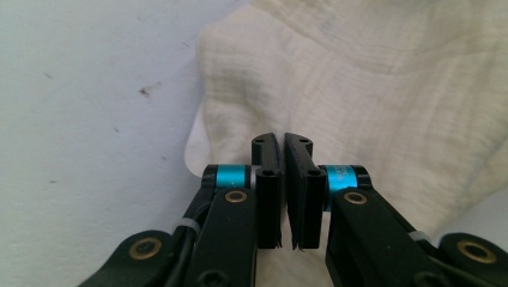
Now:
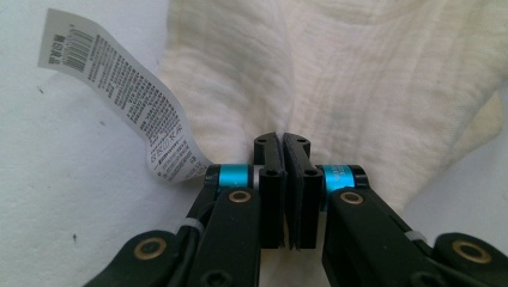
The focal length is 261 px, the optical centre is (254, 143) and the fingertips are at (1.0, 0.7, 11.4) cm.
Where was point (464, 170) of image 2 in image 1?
[484, 213]
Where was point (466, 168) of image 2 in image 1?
[487, 210]
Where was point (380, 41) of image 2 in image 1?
[400, 92]
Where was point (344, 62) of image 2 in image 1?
[368, 108]
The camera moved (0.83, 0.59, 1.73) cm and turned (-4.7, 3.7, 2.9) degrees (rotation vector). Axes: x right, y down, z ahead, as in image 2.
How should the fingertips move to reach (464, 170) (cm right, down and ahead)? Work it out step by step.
In image 1: (484, 213)
Lens distortion: small
With the camera's turn undone = (484, 213) rotated by (4.7, -3.7, -2.9) degrees = (455, 177)
Shift in x = 455 - 464 = -9 px, too small to triangulate
Estimated depth ≈ 13.0 cm
Right of the camera ≈ 10.6 cm
Down from the camera ≈ 1.4 cm
Offset = (right, down, depth) - fingertips = (10.6, 1.4, 13.0) - (1.0, 0.7, 11.4) = (9.6, 0.7, 1.6) cm
Is that point where the fingertips would close? no
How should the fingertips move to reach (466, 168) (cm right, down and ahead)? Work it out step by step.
In image 1: (487, 210)
Lens distortion: small
With the camera's turn undone = (487, 210) rotated by (4.7, -3.7, -2.9) degrees = (457, 174)
Shift in x = 457 - 466 = -9 px, too small to triangulate
Estimated depth ≈ 13.0 cm
Right of the camera = (x - centre x) × depth / focal length = (466 - 254) × 13.0 / 261 = 10.6 cm
Down from the camera = (y - centre y) × depth / focal length = (168 - 143) × 13.0 / 261 = 1.2 cm
Offset = (right, down, depth) - fingertips = (10.6, 1.2, 13.0) - (1.0, 0.7, 11.4) = (9.6, 0.5, 1.6) cm
Is that point where the fingertips would close? no
